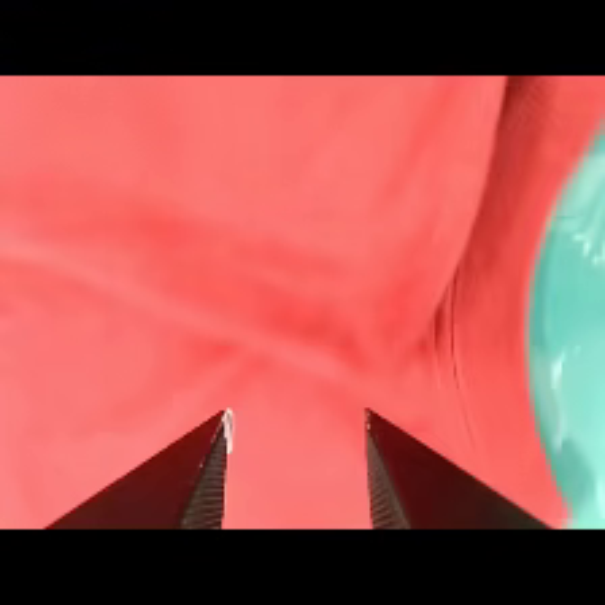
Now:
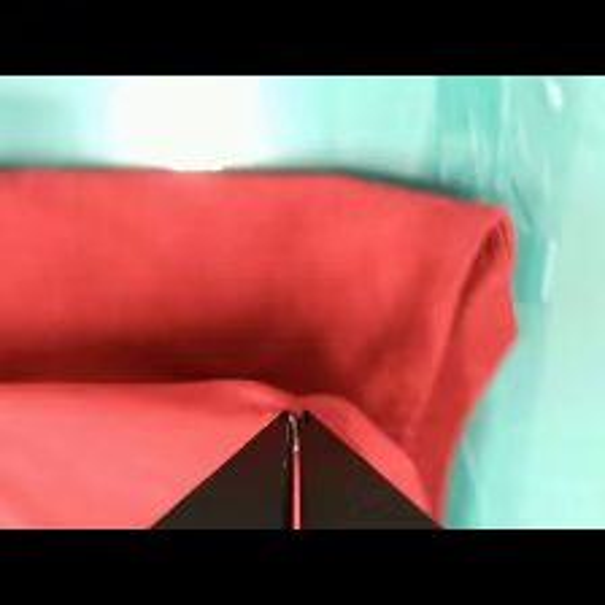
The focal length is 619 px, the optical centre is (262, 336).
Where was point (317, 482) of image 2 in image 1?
on the gripper
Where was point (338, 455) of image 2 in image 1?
on the gripper
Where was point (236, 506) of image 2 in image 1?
on the gripper
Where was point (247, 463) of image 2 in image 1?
on the gripper
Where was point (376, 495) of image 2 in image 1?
on the gripper
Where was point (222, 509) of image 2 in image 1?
on the gripper
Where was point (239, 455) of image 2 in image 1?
on the gripper
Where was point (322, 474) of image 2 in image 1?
on the gripper
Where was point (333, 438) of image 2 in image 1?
on the gripper
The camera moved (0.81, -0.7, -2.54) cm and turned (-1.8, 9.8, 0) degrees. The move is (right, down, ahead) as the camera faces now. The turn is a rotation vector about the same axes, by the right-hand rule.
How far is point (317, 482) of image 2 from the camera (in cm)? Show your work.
In image 1: it moves with the camera, so can't triangulate
Depth ≈ 12.5 cm
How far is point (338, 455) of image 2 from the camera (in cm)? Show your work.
In image 1: it moves with the camera, so can't triangulate
Depth ≈ 13.3 cm
